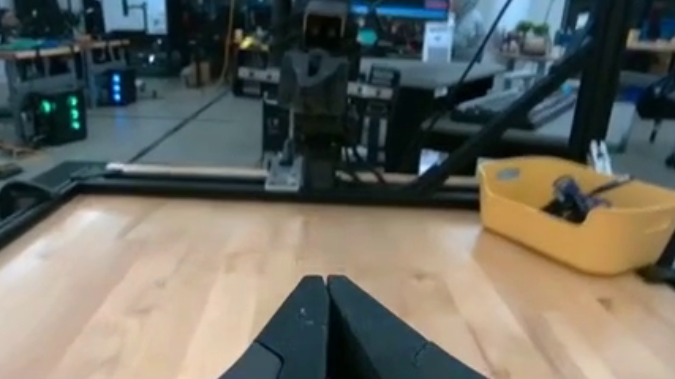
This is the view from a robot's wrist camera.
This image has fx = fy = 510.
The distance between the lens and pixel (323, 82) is 0.548 m.
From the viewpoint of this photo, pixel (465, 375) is 0.065 m away.
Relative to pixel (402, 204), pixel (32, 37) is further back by 4.088 m.
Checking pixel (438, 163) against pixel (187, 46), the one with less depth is pixel (438, 163).
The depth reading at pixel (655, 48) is 4.504 m.
